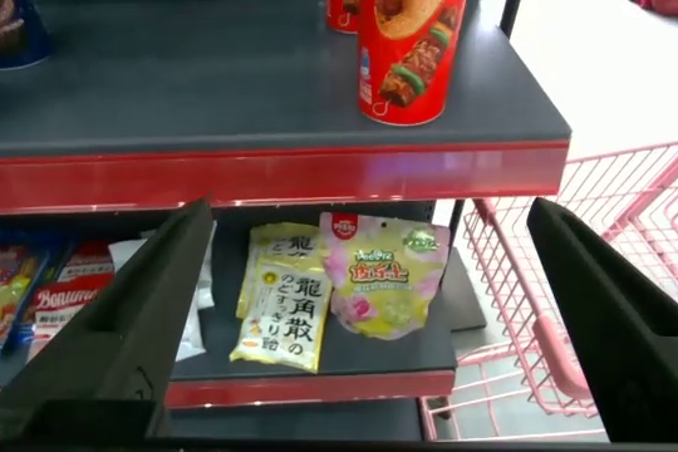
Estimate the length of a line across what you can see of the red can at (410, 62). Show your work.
Physical size ≈ 5.9 cm
Edge pixels: (359, 62), (451, 62)
Apparent size = 451 - 359 = 92 px
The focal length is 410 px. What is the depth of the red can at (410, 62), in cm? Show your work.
Distance from the camera = focal length * physical size / apparent size = 410 * 5.9 / 92 = 26.3 cm
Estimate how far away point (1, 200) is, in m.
0.295
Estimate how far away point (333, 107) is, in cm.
31.2
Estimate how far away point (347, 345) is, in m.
0.625
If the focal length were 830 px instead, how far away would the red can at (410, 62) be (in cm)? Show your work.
Distance from the camera = focal length * physical size / apparent size = 830 * 5.9 / 92 = 53.2 cm
